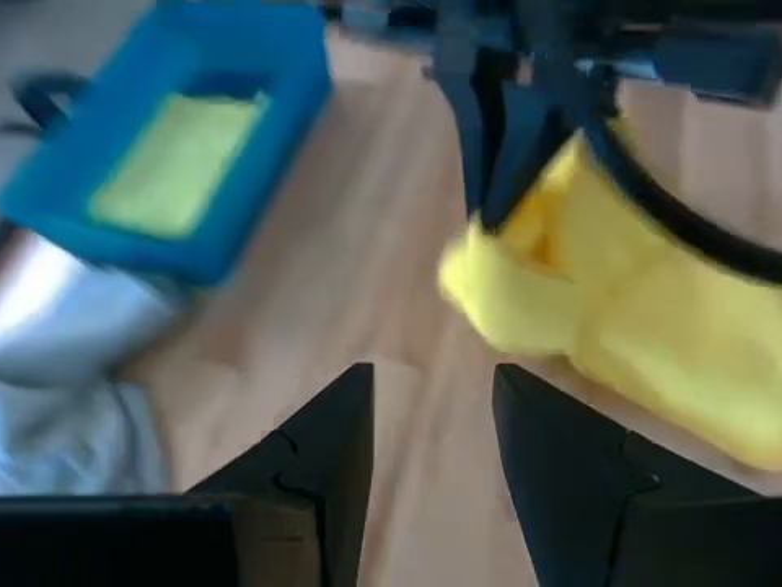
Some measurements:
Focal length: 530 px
**Question:** Does the left half of the photo contain more or less of the yellow towel located at [722, 348] than the right half?
**Answer:** less

**Question:** If one sentence says the light blue towel located at [56, 429] is not left of centre and another says the light blue towel located at [56, 429] is not right of centre, which sentence is correct, the first or the second?
**Answer:** the second

**Question:** Which side of the frame should the arm head for if it wants to avoid the light blue towel located at [56, 429]: left or right?
**Answer:** right

